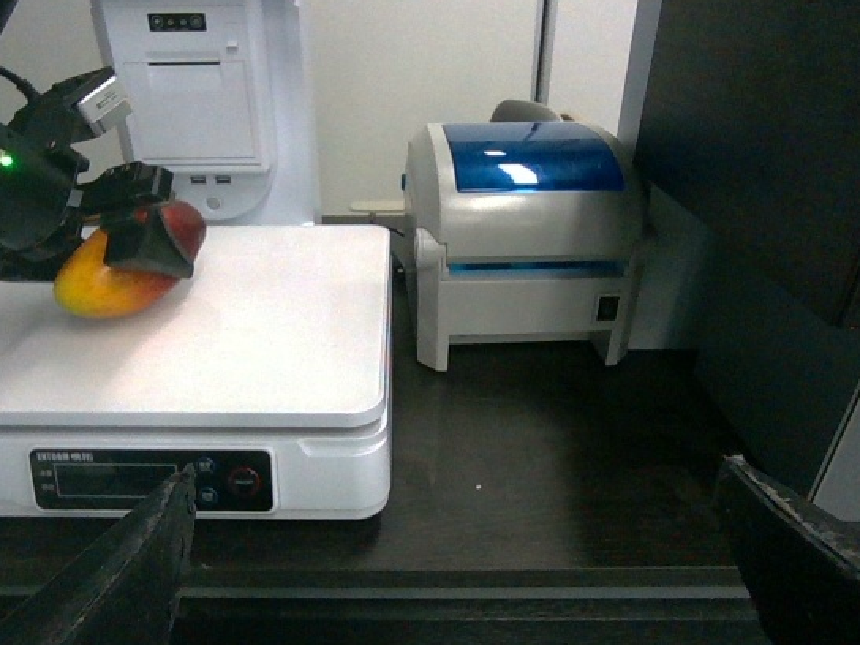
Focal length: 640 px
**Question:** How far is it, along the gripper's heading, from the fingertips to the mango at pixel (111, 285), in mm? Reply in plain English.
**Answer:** Along the gripper's pointing direction, the mango at pixel (111, 285) lies ahead of the fingertips by 265 mm.

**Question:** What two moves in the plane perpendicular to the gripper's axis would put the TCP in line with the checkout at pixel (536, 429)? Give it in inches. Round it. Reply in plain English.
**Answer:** The in-plane displacement from the gripper axis to the checkout at pixel (536, 429) amounts to 4 in right and 8 in down.

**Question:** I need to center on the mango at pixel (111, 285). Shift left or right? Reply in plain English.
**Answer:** With respect to the fingers, the mango at pixel (111, 285) is located on the left.

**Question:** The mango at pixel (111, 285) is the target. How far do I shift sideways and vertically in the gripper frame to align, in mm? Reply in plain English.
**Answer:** To center the mango at pixel (111, 285) on the tool axis, the gripper moves 178 mm left and 88 mm down.

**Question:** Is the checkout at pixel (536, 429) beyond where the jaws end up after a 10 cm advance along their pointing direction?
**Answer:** Yes

